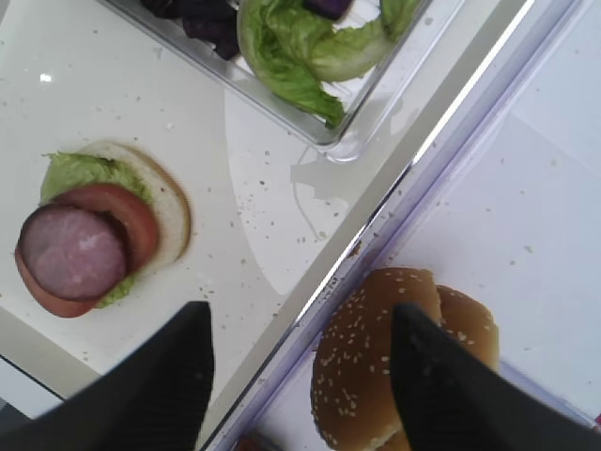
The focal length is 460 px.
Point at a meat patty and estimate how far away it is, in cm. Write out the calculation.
Position in the image: (71, 249)
Edges: (33, 213), (109, 290)
Size in the image = √((109 - 33)² + (290 - 213)²) = 108 px
Physical size ≈ 5.9 cm
Distance from the camera = focal length · physical size / size in the image = 460 · 5.9 / 108 = 25.1 cm
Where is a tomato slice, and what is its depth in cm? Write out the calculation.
Position in the image: (103, 197)
Edges: (82, 187), (154, 253)
Size in the image = √((154 - 82)² + (253 - 187)²) = 98 px
Physical size ≈ 5.3 cm
Distance from the camera = focal length · physical size / size in the image = 460 · 5.3 / 98 = 24.9 cm
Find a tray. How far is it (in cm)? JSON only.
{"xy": [370, 96], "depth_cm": 20.2}
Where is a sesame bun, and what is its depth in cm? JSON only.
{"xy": [468, 321], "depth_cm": 20.4}
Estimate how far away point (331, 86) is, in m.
0.247
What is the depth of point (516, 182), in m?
0.250
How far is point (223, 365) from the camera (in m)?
0.299
